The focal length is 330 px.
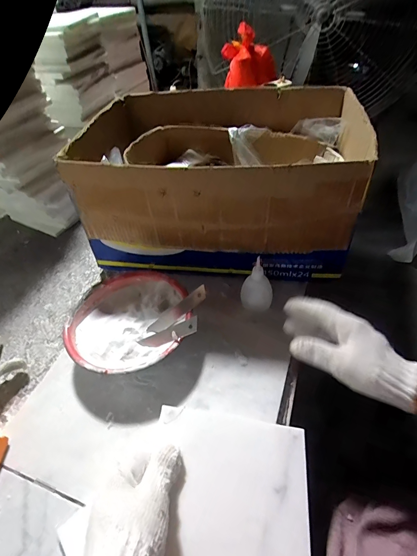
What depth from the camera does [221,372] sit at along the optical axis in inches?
16.72

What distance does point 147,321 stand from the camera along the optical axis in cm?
44.7

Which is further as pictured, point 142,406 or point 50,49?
point 50,49

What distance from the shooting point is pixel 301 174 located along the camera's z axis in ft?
1.263

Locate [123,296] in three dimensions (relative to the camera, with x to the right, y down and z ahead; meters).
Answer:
(-0.127, 0.028, 0.488)

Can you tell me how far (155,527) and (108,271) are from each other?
0.414 m

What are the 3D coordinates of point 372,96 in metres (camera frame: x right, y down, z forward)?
(0.509, -0.565, 1.011)

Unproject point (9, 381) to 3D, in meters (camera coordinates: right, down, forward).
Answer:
(-0.275, 0.144, 0.450)

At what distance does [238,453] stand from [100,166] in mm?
373

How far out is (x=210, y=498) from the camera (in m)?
0.303

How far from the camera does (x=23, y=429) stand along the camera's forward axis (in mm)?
394

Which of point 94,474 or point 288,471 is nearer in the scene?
point 288,471

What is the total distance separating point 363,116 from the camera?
1.514 ft

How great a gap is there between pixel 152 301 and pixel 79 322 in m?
0.104

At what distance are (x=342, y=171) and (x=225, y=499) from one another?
37.0 cm

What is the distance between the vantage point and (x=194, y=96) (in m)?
0.610

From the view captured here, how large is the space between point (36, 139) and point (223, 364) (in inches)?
20.70

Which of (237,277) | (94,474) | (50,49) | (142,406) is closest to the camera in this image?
(94,474)

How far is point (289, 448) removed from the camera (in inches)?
13.08

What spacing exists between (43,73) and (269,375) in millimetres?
683

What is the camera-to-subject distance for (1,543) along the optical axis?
315 mm

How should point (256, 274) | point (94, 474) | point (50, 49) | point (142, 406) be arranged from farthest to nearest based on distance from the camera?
1. point (50, 49)
2. point (256, 274)
3. point (142, 406)
4. point (94, 474)

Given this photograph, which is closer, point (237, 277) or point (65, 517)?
point (65, 517)
